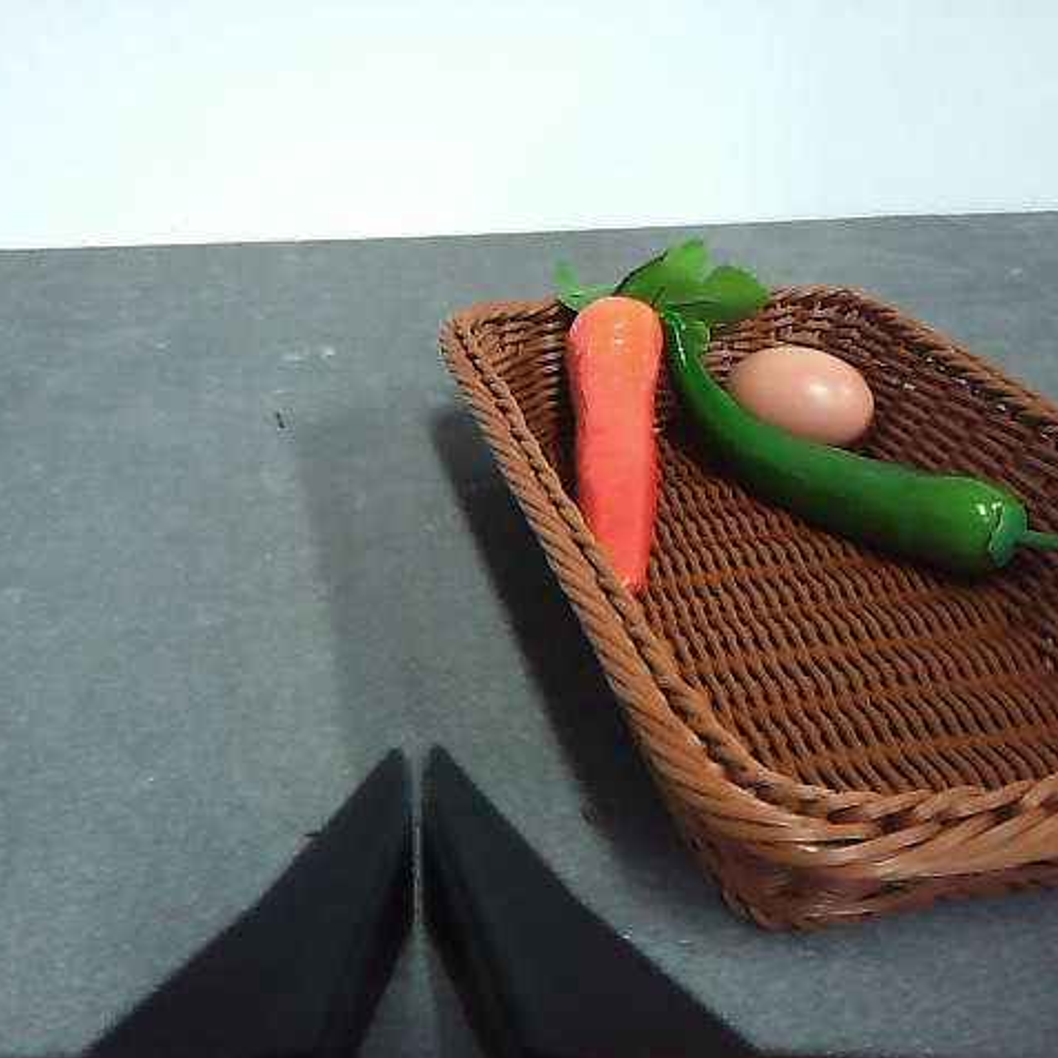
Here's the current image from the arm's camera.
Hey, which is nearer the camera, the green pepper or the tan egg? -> green pepper
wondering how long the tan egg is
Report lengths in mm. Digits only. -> 56
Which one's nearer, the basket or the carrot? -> basket
